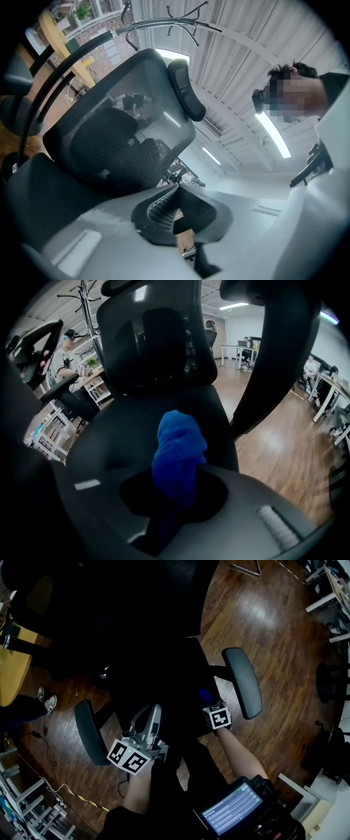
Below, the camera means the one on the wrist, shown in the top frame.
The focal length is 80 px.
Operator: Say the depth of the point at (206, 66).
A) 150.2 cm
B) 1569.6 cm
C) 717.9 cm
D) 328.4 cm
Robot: A) 150.2 cm
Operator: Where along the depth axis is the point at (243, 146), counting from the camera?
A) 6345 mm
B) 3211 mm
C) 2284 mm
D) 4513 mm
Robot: C) 2284 mm
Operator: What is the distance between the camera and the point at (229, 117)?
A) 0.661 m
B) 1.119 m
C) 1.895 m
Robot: C) 1.895 m
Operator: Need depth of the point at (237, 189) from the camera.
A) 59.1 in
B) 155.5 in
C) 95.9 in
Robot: C) 95.9 in
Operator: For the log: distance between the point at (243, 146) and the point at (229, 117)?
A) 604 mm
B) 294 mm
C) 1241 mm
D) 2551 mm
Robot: C) 1241 mm
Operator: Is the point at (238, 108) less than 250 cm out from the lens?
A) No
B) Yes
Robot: B) Yes
